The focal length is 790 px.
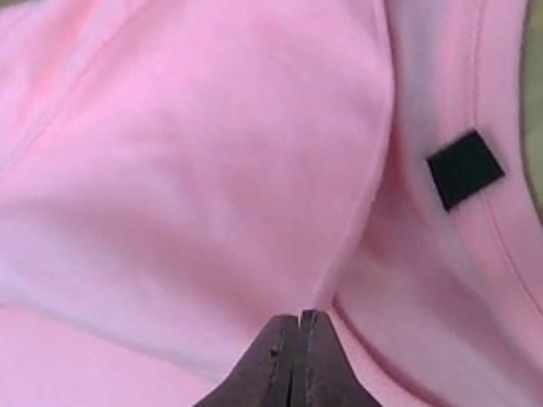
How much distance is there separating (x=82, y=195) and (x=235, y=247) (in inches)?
2.24

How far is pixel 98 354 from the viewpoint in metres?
0.291

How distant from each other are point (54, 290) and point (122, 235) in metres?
0.032

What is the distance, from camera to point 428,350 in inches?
9.01

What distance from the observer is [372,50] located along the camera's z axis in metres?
0.220

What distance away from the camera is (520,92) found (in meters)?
0.211

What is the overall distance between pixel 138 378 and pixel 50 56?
117 mm

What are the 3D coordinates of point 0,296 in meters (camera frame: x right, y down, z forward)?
(-0.098, 0.034, 0.293)

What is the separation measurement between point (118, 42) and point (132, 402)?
128 mm

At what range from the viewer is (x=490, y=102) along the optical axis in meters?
0.214

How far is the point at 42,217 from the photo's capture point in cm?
27.2

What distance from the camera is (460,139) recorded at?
216 mm

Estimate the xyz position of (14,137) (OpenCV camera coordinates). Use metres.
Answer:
(-0.091, -0.023, 0.288)

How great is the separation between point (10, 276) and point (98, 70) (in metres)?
0.079

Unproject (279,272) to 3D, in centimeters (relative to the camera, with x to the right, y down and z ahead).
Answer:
(0.3, 2.2, 24.2)

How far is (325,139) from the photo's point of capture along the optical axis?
0.760 feet

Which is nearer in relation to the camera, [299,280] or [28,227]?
[299,280]

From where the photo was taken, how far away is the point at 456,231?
22.1cm

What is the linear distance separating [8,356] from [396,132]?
0.184 metres
